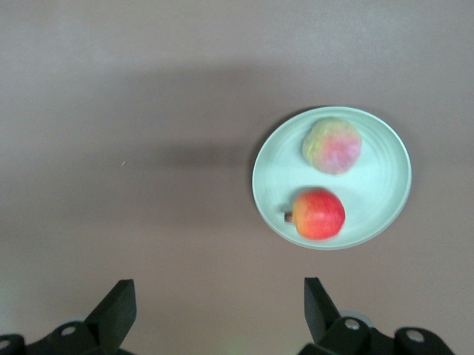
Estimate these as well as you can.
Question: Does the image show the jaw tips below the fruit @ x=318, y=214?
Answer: Yes.

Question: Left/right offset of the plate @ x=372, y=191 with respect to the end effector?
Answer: I'd say 21.8 cm right.

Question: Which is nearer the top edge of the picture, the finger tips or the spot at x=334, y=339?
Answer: The finger tips are nearer the top of the picture than the spot at x=334, y=339.

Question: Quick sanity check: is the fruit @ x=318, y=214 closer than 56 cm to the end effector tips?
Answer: yes

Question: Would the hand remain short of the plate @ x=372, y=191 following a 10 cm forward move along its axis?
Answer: yes

